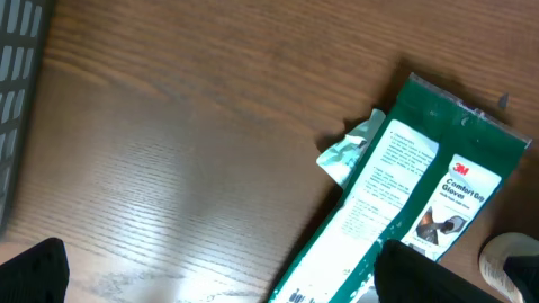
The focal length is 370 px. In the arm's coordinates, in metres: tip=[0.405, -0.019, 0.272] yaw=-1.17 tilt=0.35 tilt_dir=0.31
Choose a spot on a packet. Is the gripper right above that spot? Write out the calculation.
Packet: at (439, 161)
Spot straight below the gripper: (207, 132)
Offset right in the picture ≈ 0.216 m
Offset up in the picture ≈ -0.020 m
Picture right, in the arm's axes = (cos(yaw), sin(yaw)) = (cos(-1.17), sin(-1.17)) = (0.390, -0.921)
Picture up, in the arm's axes = (-sin(yaw), cos(yaw)) = (0.921, 0.390)
Move = offset right × picture right + offset up × picture up = 0.216 × (0.390, -0.921) + (-0.020) × (0.921, 0.390) = (0.066, -0.207) m
Target = tip + move = (0.405, -0.019) + (0.066, -0.207) = (0.471, -0.226) m
Distance to move = √(0.066² + (-0.207)²) = 0.217 m
Lined up (within 0.02 m)? 0.217 ≥ 0.02, so no
